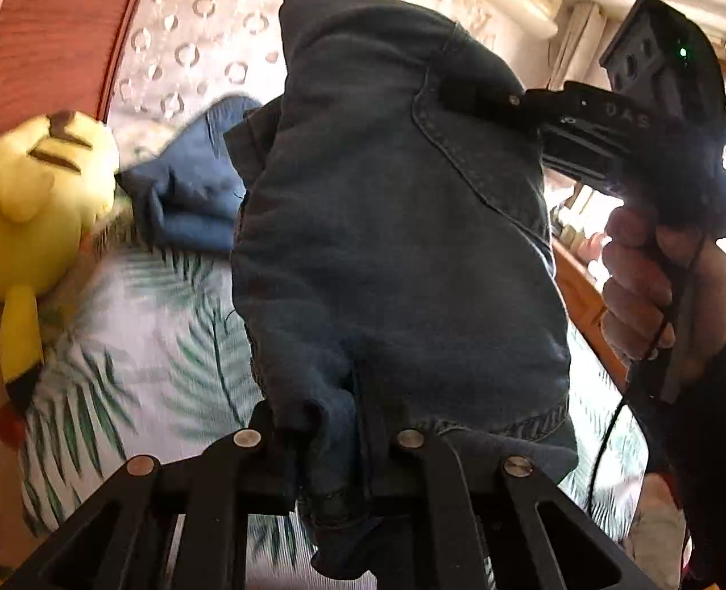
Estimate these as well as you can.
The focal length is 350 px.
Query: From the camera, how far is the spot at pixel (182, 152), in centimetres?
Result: 28.3 centimeters.
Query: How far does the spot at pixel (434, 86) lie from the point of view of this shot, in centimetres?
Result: 13.1 centimeters.
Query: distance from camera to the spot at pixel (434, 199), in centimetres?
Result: 12.2 centimeters.
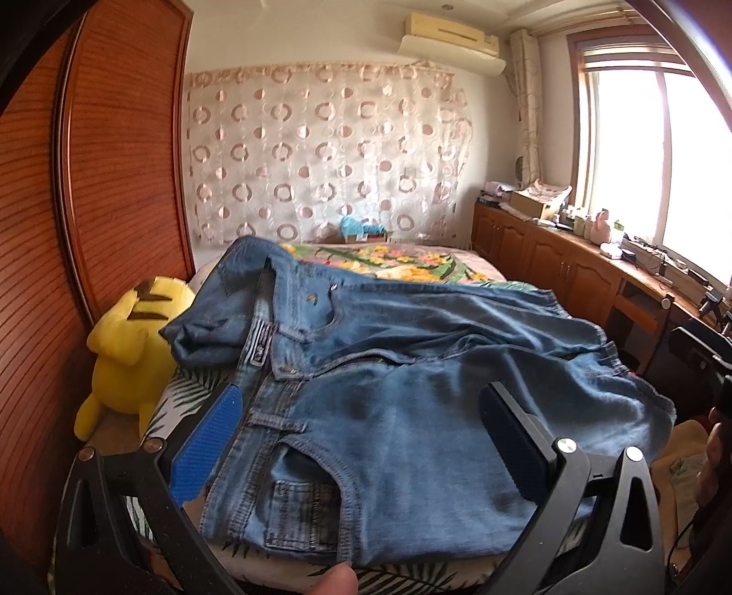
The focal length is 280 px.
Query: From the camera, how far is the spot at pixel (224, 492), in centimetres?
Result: 17.1 centimeters.
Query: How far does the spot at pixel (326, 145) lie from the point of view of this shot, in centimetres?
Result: 177.2 centimeters.
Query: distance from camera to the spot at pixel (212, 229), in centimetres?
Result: 192.3 centimeters.
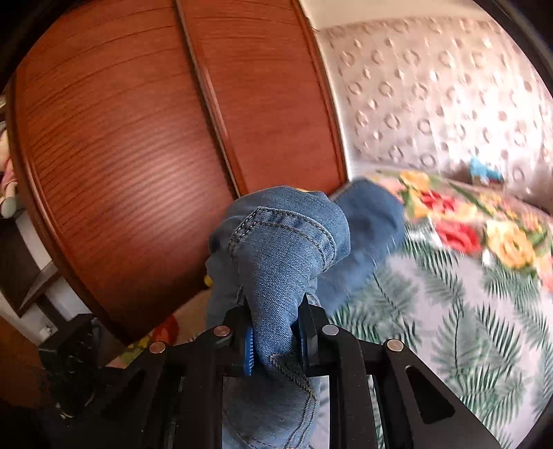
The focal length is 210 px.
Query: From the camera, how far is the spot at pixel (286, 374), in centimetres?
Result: 8.3 centimeters.
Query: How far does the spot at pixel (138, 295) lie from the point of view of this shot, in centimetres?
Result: 61.1 centimeters.
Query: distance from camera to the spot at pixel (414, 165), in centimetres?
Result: 153.9 centimeters.
